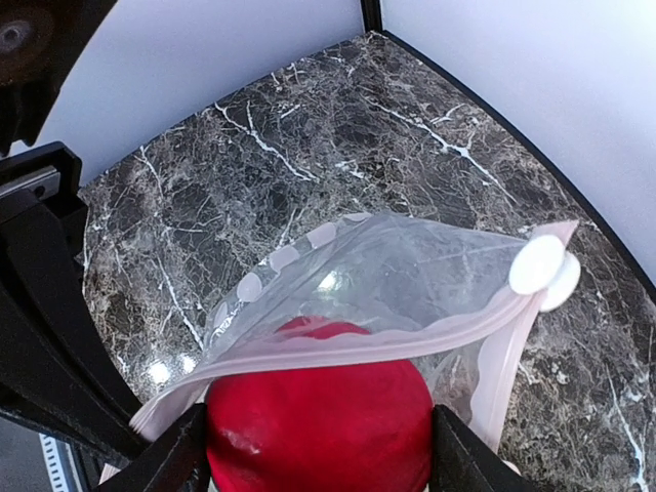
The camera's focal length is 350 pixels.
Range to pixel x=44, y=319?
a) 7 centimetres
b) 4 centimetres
a) 7 centimetres
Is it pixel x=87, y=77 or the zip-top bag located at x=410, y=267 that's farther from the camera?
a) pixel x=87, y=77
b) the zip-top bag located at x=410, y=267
a) pixel x=87, y=77
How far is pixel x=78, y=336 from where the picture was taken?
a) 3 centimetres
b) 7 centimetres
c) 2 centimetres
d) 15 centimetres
b) 7 centimetres
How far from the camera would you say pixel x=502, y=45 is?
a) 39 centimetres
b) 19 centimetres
a) 39 centimetres
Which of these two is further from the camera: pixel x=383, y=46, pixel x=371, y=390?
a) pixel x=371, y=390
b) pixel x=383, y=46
b) pixel x=383, y=46
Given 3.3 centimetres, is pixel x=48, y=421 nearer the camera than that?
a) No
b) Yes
a) No
